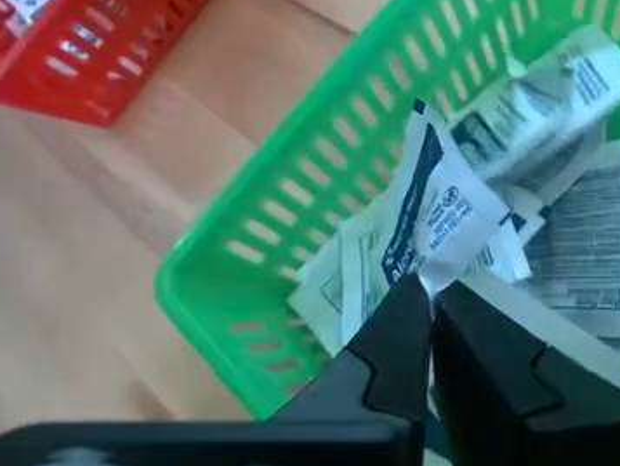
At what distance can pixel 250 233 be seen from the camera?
5.95 inches

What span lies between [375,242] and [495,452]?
3.46 inches

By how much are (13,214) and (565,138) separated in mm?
219

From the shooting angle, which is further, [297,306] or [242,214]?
[297,306]

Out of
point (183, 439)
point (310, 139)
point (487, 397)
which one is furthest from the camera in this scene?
point (310, 139)

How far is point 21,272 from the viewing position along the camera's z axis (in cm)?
24.1

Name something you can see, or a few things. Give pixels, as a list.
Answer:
- white packet (431,213)

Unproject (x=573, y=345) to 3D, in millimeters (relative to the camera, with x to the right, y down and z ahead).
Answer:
(56, 24, 114)

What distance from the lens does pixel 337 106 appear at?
0.141 m

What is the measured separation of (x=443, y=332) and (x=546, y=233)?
0.059 meters

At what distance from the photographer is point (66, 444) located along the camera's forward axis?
3.8 centimetres

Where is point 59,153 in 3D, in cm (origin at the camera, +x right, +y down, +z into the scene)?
(-10.2, -3.3, 24.9)

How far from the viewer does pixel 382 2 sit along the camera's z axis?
0.670ft

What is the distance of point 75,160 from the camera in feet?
0.802

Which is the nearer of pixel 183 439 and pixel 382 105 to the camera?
pixel 183 439

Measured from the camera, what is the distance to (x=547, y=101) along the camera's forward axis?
14.2 centimetres

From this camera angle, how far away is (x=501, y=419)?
6.8 cm

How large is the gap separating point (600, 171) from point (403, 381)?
94mm
